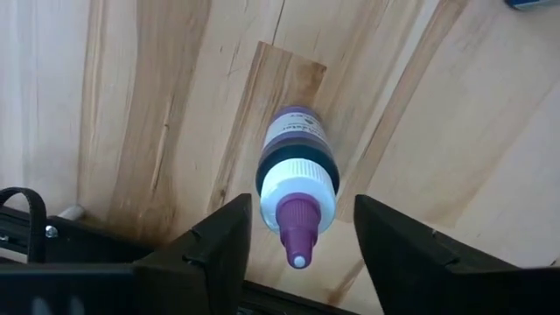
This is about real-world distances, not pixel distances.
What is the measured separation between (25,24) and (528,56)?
0.992ft

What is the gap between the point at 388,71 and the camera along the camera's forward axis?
173 mm

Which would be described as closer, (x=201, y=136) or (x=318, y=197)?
(x=318, y=197)

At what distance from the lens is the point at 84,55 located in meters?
0.176

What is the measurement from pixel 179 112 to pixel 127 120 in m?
0.038

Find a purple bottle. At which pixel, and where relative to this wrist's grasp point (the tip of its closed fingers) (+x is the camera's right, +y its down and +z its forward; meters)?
[296, 166], offset (-0.005, -0.017, -0.010)

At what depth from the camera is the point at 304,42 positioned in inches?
6.63

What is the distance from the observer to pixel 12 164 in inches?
8.12

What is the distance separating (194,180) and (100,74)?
91 mm

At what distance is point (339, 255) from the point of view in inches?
8.95

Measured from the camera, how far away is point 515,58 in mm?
167

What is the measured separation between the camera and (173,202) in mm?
214

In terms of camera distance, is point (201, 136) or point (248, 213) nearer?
point (248, 213)

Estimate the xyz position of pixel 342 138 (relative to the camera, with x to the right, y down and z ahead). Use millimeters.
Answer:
(40, -15, 190)

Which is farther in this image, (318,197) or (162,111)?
(162,111)

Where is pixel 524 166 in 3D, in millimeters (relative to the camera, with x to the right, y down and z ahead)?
(167, 4, 193)

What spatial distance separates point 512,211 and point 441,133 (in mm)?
87

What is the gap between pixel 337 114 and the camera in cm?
18.4
